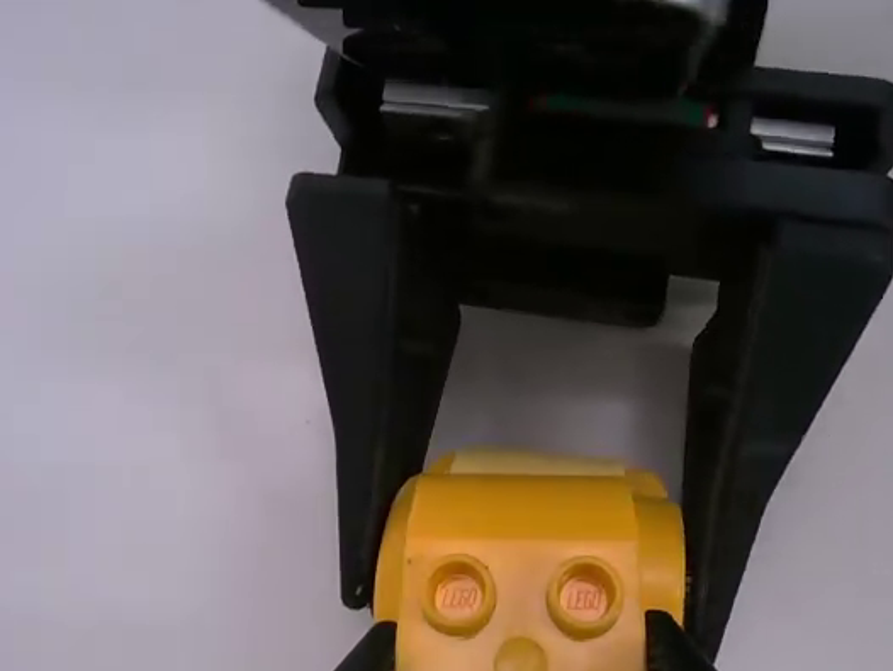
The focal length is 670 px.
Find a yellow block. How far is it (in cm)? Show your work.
Position in the image: (523, 564)
Edges: (398, 633), (644, 633)
Apparent size = 644 - 398 = 246 px
True size ~ 3.2 cm
Distance from the camera = focal length * true size / apparent size = 670 * 3.2 / 246 = 8.7 cm
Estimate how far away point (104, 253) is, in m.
0.195
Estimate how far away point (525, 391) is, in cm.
16.6
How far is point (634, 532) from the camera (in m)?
0.092
